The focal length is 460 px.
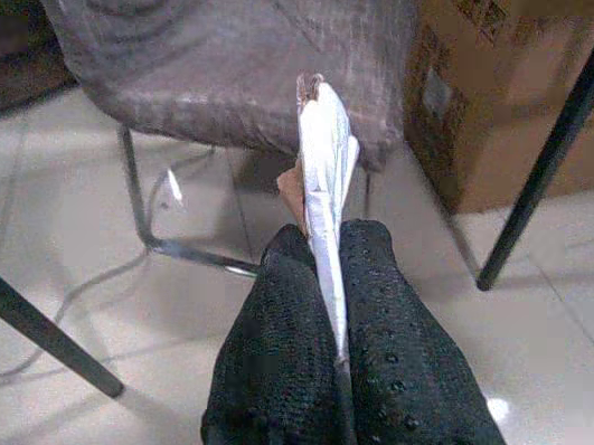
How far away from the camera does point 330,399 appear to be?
0.062 meters

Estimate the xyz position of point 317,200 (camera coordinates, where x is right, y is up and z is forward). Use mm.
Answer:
(3, 4, 75)

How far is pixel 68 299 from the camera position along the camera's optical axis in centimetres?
93.2

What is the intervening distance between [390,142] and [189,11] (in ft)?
1.517

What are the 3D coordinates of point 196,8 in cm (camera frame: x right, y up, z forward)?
(-18.4, 39.1, 81.4)

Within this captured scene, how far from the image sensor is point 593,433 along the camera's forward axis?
780 mm

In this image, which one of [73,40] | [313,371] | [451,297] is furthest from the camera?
[451,297]

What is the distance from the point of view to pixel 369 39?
720 millimetres

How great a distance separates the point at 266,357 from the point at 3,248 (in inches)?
45.59

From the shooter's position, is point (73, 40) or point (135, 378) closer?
point (73, 40)

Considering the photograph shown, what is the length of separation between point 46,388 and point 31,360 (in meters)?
0.069

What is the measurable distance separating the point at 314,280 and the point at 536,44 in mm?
786

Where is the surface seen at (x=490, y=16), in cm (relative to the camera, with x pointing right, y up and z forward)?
(32.7, 35.0, 77.0)

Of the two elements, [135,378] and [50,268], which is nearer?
[135,378]

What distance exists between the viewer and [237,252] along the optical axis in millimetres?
997

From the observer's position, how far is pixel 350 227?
0.084 meters

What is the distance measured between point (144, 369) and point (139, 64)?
54.4 cm

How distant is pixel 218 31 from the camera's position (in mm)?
765

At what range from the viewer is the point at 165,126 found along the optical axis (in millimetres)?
675

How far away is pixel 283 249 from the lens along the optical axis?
0.085 m

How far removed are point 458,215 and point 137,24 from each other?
0.768 meters

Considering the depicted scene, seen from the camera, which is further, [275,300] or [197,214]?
[197,214]

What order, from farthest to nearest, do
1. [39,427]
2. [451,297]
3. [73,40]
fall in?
[451,297] > [39,427] > [73,40]
